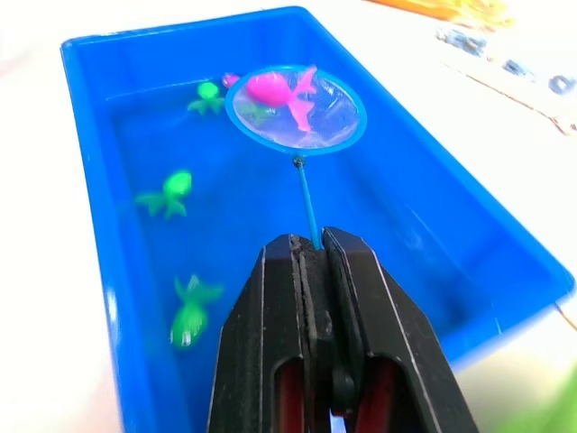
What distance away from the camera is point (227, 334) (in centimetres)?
6.1

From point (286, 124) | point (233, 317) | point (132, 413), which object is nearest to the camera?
point (233, 317)

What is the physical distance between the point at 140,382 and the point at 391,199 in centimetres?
18.8

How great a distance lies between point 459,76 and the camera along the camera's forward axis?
399mm

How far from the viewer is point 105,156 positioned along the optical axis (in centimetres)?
18.5

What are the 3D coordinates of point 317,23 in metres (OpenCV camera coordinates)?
(0.026, -0.157, 0.289)

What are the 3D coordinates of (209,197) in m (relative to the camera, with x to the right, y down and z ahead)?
(-0.052, -0.011, 0.238)

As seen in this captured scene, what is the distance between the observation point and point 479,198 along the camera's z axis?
189mm

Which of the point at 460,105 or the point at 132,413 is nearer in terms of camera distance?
the point at 132,413

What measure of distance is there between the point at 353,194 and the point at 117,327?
0.574 ft

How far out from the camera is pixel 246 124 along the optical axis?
6.90 inches

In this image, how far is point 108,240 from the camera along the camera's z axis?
152 millimetres

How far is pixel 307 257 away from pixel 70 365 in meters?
0.173

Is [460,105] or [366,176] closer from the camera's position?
[366,176]

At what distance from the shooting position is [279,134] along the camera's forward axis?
17.4cm

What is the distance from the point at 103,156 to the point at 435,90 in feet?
1.111

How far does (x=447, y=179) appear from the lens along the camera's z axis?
0.202 meters

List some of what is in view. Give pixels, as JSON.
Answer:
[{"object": "net", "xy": [296, 109]}]
